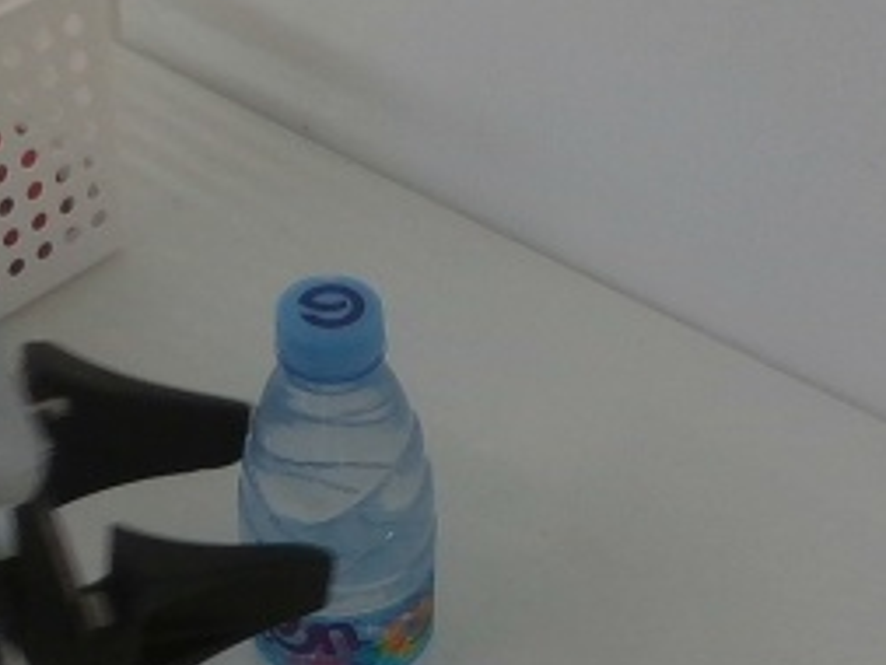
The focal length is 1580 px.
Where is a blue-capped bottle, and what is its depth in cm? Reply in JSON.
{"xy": [334, 488], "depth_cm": 48.0}
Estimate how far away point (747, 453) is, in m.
0.658
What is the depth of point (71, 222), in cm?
69.7
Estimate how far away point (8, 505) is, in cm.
40.3
